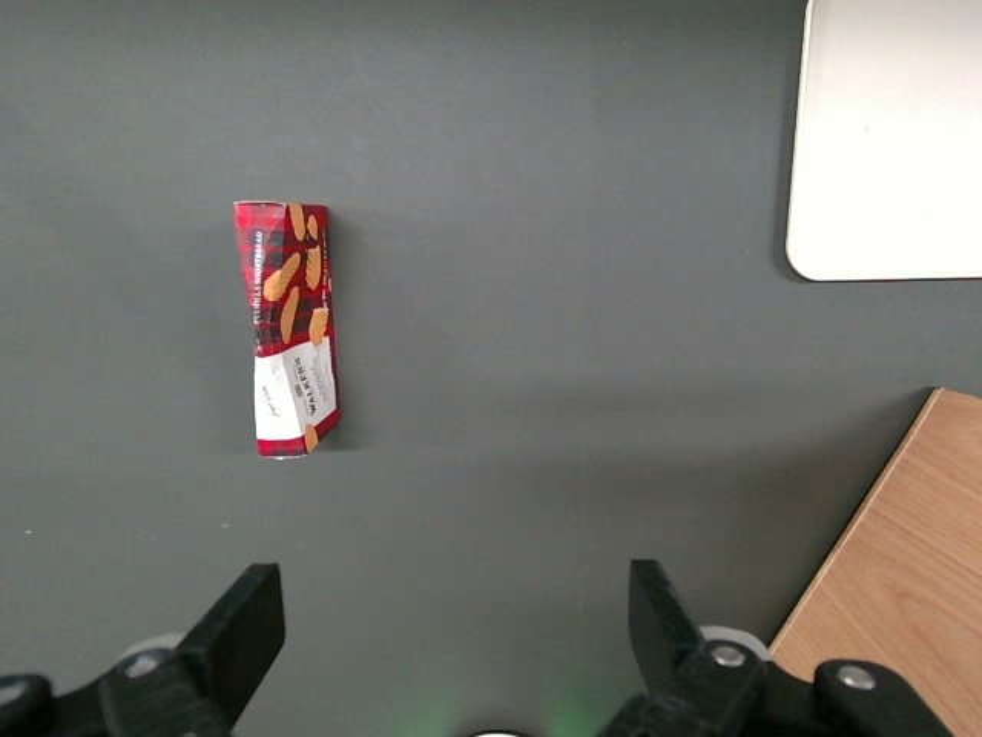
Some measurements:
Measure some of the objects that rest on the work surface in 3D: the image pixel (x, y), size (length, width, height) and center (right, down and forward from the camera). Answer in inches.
1. red shortbread cookie box: [283, 246], [8.1, 1.9, 4.2], [-6.7, -1.5, 20.8] in

